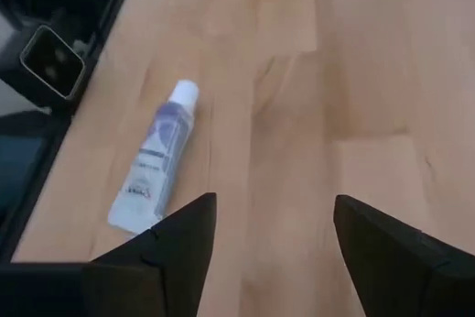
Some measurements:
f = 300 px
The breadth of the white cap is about sixteen millimetres.
